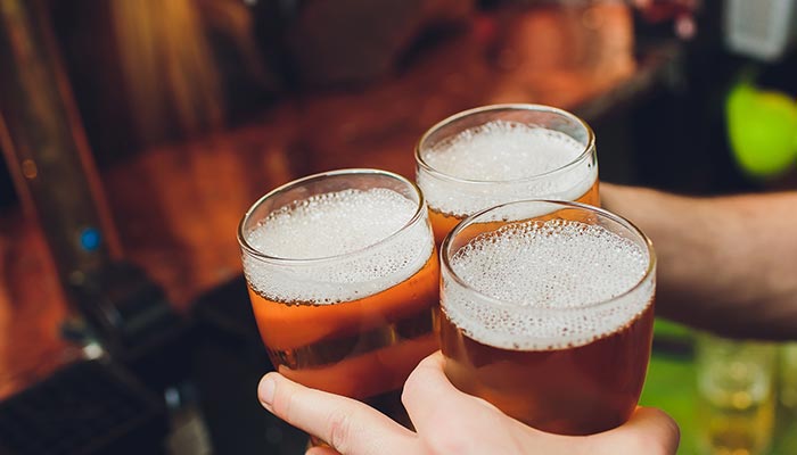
**I want to know how far the glass rim at (560, 206) is from the spot at (449, 257). Measure in cm.**
5.0

**What is the distance between the camera and the glass rim at (560, 206) (cm)?**
52.3

**From where this photo was taken, how far away is the clear drinking glass at (343, 281) (cm)?**
52.5

**What's the as-the-crow-flies distance from the clear drinking glass at (343, 281) to the white beer foam at (547, 286) (cm)?**
7.9

**Q: distance between the spot at (490, 134) and the spot at (360, 350) (cm)?**
14.3

**Tell me the distance from the camera to the white beer foam at (547, 286). Measure in cm.**
50.7

